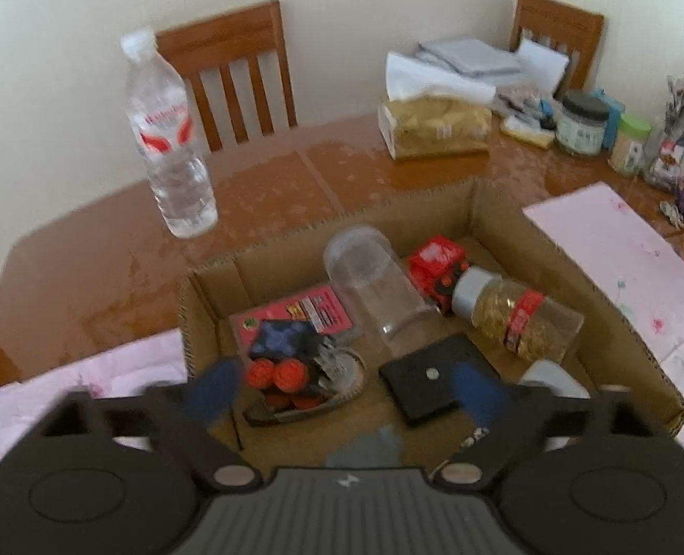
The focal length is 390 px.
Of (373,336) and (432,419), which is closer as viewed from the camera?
(432,419)

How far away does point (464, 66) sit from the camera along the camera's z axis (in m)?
0.964

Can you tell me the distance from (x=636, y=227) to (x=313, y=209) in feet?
1.224

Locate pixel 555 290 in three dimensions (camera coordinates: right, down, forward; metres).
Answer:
(0.156, 0.010, 0.250)

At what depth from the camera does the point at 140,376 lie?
10.91 inches

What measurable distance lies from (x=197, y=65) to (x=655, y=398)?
113.2cm

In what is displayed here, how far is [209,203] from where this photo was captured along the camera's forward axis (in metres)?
0.390

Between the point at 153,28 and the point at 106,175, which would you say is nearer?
the point at 153,28

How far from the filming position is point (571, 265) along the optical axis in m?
0.226

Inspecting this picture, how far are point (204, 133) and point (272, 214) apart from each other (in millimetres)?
785

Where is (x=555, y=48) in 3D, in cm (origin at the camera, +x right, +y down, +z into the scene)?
(74.3, -79.4, 101.1)

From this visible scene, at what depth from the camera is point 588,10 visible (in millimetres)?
827

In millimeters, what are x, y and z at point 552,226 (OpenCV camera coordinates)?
(219, -53, 356)

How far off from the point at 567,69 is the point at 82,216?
1.390 metres

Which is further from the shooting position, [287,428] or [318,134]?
[318,134]

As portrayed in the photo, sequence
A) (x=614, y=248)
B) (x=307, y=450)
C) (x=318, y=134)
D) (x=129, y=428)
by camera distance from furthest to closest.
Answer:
(x=318, y=134)
(x=614, y=248)
(x=307, y=450)
(x=129, y=428)

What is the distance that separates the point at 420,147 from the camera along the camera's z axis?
1.460ft

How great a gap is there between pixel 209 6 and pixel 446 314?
1.046 meters

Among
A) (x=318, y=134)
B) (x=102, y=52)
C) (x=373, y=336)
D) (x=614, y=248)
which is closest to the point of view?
(x=373, y=336)

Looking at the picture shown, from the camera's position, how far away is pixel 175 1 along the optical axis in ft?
2.534

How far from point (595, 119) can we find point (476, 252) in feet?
0.952

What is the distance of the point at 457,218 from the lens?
0.323m

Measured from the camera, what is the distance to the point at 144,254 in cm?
38.5
